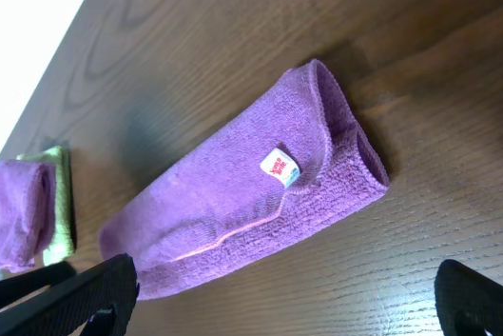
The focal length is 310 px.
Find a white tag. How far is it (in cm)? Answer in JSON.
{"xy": [279, 165], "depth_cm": 19.7}
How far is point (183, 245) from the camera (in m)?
0.26
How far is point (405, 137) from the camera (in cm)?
17.7
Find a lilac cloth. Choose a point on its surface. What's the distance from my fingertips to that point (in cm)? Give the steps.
Where the fingertips would meet: at (282, 282), depth ~ 9.5 cm
Lilac cloth: at (215, 216), depth ~ 23.8 cm
Forward = object depth - fingertip depth = 23.8 - 9.5 = 14.3 cm
Right of the fingertips ~ -5.2 cm
Down from the fingertips ~ 0.2 cm
Distance = sqrt(forward**2 + right**2 + down**2) = sqrt(14.3**2 + (-5.2)**2 + 0.2**2) = 15.2 cm
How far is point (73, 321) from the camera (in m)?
0.07
